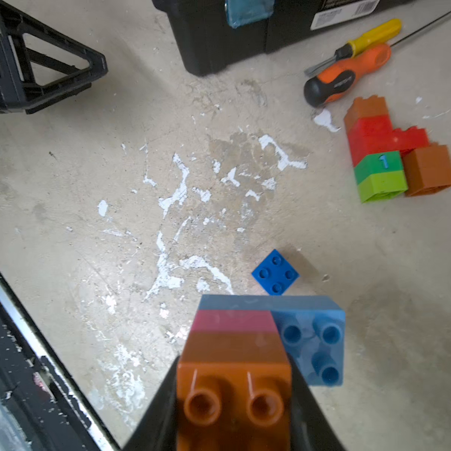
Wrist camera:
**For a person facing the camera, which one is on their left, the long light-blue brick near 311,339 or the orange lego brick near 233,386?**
the long light-blue brick

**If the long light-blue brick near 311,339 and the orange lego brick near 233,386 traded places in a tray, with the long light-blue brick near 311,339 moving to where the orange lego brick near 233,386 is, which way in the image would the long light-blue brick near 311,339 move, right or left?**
left

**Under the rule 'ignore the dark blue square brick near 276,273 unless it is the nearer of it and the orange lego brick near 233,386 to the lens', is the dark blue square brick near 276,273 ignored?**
yes

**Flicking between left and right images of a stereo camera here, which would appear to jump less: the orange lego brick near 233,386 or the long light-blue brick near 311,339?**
the long light-blue brick

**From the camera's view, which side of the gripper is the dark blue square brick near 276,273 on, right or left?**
right

